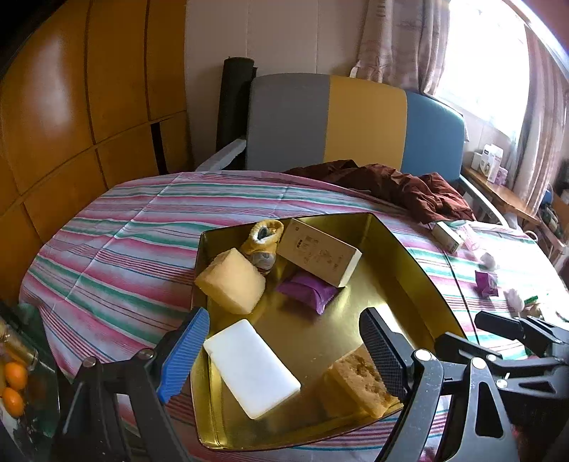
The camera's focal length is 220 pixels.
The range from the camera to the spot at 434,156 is 81.6 cm.
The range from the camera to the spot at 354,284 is 29.4 cm.
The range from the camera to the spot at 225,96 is 91.1 cm.
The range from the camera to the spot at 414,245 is 36.6 cm.
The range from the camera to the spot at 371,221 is 34.2 cm.
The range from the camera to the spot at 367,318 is 10.4 cm.
